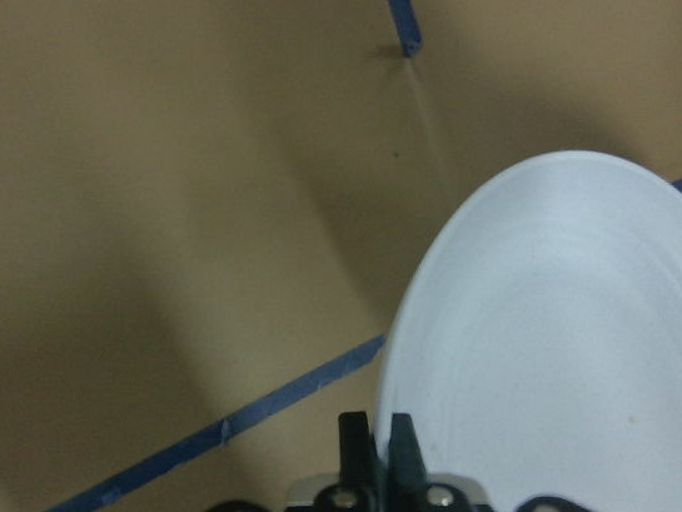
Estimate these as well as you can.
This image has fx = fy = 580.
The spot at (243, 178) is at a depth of 23.4 centimetres.
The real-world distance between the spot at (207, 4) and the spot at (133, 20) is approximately 2.8 centimetres.
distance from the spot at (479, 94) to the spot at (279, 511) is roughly 20.9 centimetres
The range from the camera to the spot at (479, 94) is 25.9 centimetres.
